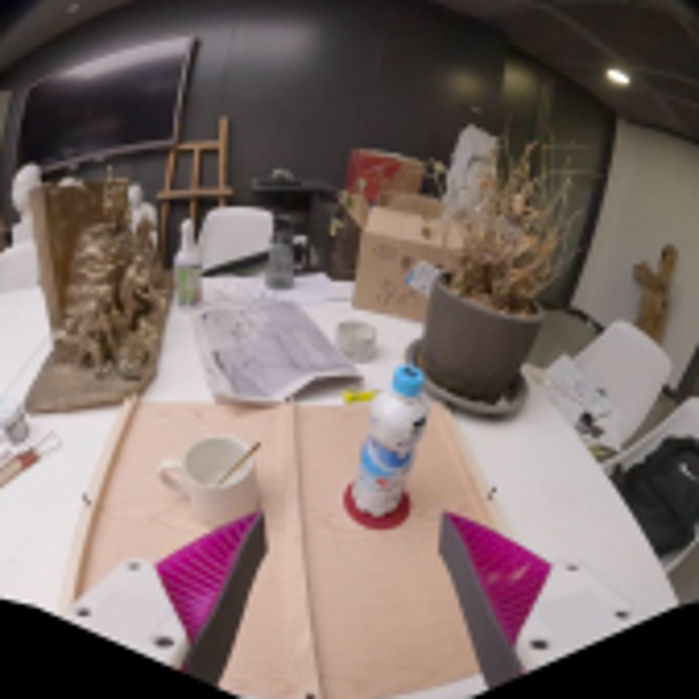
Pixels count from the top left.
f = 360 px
Question: Is it more than 70 cm from the camera to the light wooden board seen at (x=308, y=585)? Reply YES or NO. If something is missing from the image, reply "None".
Answer: NO.

Question: Locate a bottle and estimate the distance from the camera (cm). If something is missing from the image, reply "None".
Answer: (x=390, y=448), 36.6 cm

Question: Give a pixel on a small pale cup, and its distance along the optical axis in cm. If something is missing from the image, reply "None".
Answer: (x=213, y=465), 42.1 cm

